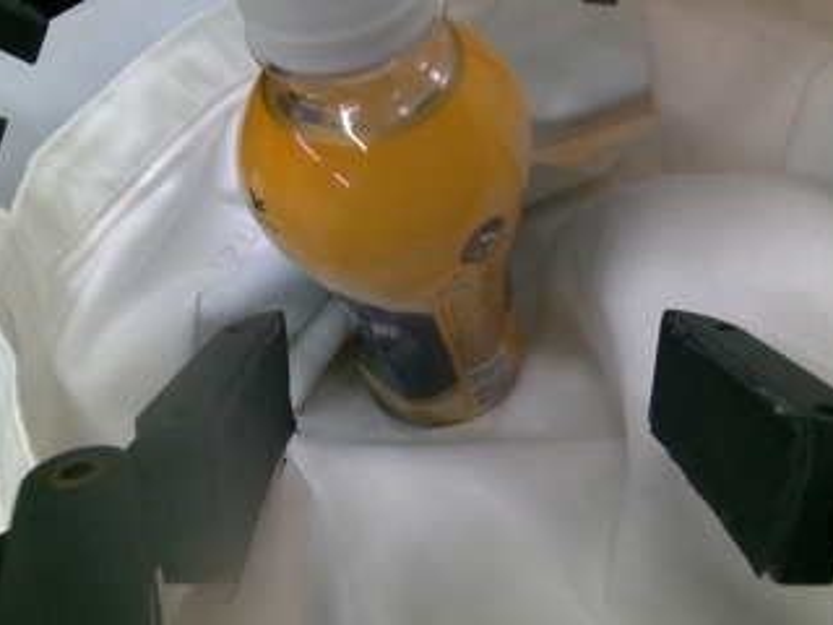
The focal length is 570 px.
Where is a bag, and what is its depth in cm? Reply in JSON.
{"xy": [519, 516], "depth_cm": 12.5}
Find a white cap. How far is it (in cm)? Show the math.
Pixel: (308, 35)
Edges: (248, 37), (415, 37)
Apparent span = 415 - 248 = 167 px
Real span ~ 2.4 cm
Depth = focal length * real span / apparent span = 570 * 2.4 / 167 = 8.2 cm
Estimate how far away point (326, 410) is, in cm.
20.6
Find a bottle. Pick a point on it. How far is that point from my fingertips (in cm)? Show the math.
Where the fingertips would meet: at (465, 344), depth ~ 11.2 cm
Bottle: at (386, 149), depth ~ 9.4 cm
Forward = object depth - fingertip depth = 9.4 - 11.2 = -1.8 cm
Right of the fingertips ~ -1.4 cm
Down from the fingertips ~ -3.3 cm
Straight-line distance = sqrt(forward**2 + right**2 + down**2) = sqrt((-1.8)**2 + (-1.4)**2 + (-3.3)**2) = 4.0 cm
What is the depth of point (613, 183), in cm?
22.6
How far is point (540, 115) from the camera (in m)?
0.180
